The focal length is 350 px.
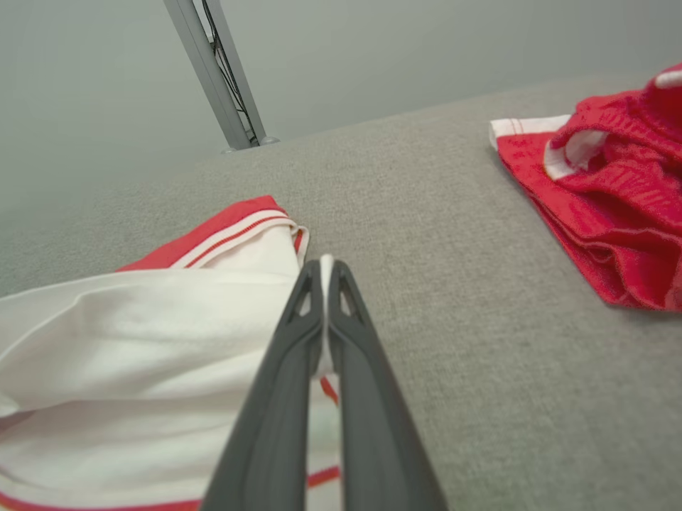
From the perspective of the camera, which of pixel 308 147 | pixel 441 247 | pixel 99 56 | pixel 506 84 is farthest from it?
pixel 506 84

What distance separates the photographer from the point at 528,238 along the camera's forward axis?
0.17 meters

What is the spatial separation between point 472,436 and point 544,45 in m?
0.63

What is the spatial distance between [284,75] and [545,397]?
564mm

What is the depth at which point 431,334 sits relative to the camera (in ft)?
0.45

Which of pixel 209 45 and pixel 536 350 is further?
pixel 209 45

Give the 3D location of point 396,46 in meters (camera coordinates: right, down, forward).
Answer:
(0.085, -0.319, 0.527)

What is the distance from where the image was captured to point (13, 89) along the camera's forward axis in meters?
0.51

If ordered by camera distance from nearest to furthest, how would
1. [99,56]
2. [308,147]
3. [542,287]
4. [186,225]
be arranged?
1. [542,287]
2. [186,225]
3. [308,147]
4. [99,56]

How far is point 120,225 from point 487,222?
0.25 m

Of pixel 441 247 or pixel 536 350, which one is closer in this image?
pixel 536 350

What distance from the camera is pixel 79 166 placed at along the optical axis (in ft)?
1.98

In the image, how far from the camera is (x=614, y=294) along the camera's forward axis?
0.13m

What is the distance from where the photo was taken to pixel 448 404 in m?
0.12

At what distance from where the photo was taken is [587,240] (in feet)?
0.47

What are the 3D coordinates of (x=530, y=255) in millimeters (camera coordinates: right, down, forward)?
(84, 0, 158)

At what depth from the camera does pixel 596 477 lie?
0.10 metres

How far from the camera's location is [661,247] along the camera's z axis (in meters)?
0.12

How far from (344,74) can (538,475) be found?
0.57 metres

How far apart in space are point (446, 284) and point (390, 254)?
0.105 feet

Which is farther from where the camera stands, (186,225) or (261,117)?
(261,117)

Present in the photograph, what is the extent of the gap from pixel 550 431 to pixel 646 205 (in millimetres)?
97

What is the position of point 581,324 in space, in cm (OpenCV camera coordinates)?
(8.9, 2.6, 13.1)
